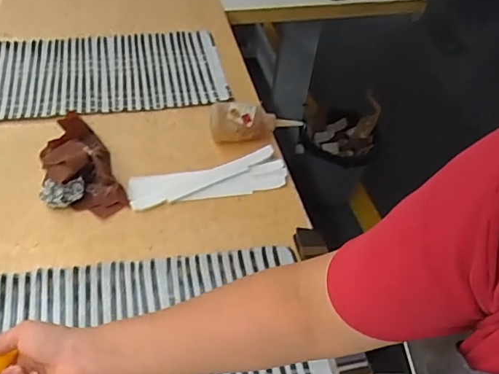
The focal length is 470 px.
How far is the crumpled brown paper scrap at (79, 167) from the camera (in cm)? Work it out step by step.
Edge pixels: (75, 113), (75, 210)
Real size ≈ 16.4 cm
Size in pixels = 210 - 113 = 97 px
Depth = focal length · real size / size in pixels = 470 · 16.4 / 97 = 79.5 cm
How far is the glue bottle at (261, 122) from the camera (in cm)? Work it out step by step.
Edge pixels: (210, 122), (303, 122)
Real size ≈ 16.7 cm
Size in pixels = 303 - 210 = 93 px
Depth = focal length · real size / size in pixels = 470 · 16.7 / 93 = 84.4 cm
